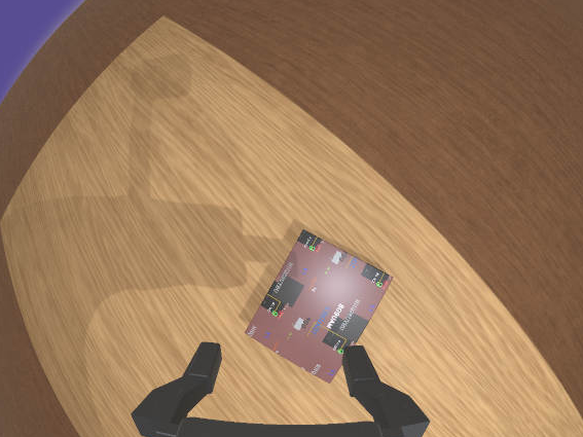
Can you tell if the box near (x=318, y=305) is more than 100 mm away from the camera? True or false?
true

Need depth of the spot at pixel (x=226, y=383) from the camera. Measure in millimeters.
Roughly 305 mm.

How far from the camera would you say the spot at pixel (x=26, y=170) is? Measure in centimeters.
The depth is 168.7 cm.

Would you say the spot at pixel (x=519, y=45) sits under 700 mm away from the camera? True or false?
false

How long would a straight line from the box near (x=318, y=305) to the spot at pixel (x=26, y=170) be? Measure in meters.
They're about 2.749 m apart.

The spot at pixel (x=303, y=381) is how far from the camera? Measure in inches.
Around 11.4 in.

